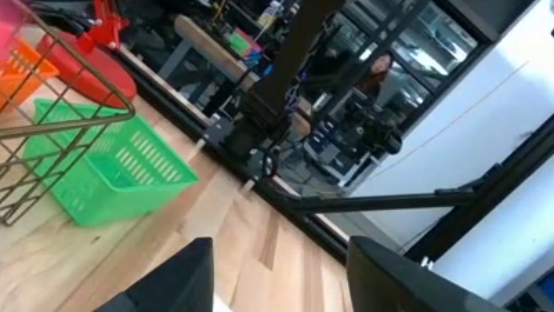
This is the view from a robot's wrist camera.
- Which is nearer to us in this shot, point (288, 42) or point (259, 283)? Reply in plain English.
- Comparing point (288, 42) and point (259, 283), the smaller distance from the camera belongs to point (259, 283).
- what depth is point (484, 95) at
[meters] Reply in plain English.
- From where the picture was taken, point (484, 95) is about 3.759 metres away.
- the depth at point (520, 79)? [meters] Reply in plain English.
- The camera is separated from point (520, 79) by 3.715 metres.
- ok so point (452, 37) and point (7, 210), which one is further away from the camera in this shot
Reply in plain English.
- Given point (452, 37) and point (7, 210), the farther one from the lens is point (452, 37).
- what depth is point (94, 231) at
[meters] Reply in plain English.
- Measured from the camera, point (94, 231) is 0.376 metres away.
